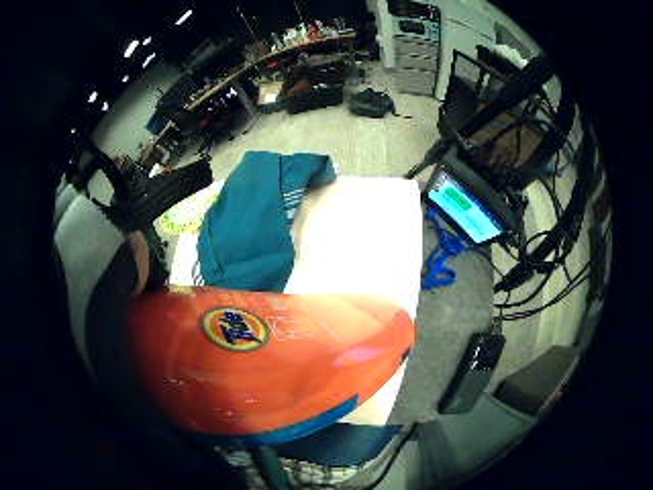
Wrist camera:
Input: If you measured straight from the spot at (286, 121) to the spot at (194, 225) with a ruler, what would you get?
Output: Approx. 1541 mm.
Input: which one closer to camera, the spot at (437, 344) or the spot at (468, 250)?
Output: The spot at (437, 344).
Input: From where this photo was taken, how far away is the spot at (335, 284)?
Output: Approx. 226 mm.
